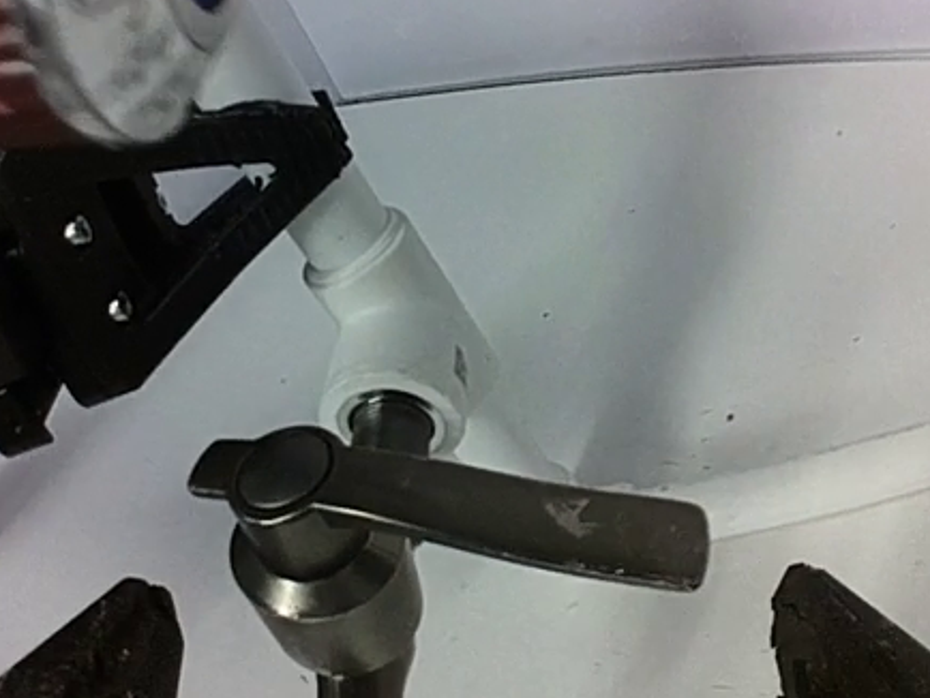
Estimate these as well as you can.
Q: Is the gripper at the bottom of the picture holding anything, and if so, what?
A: No, nothing
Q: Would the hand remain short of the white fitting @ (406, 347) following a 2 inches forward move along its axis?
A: Yes.
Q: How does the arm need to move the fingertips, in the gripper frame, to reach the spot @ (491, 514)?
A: 0.0 inches to the right / 0.7 inches up / 0.2 inches forward.
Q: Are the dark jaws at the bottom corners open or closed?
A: Open
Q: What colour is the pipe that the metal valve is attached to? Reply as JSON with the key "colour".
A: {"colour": "white"}
